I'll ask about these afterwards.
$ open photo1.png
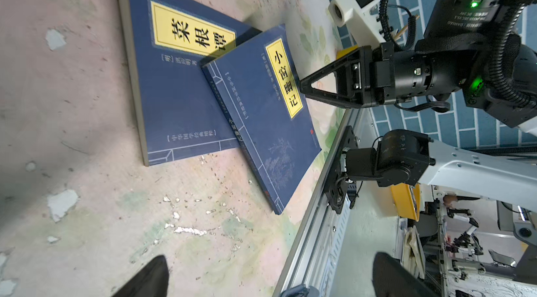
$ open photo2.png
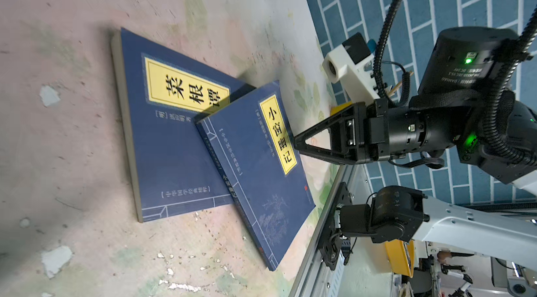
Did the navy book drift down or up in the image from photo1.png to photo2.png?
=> Down.
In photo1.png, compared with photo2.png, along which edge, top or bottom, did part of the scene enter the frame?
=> Bottom.
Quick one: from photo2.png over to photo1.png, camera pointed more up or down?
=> Down.
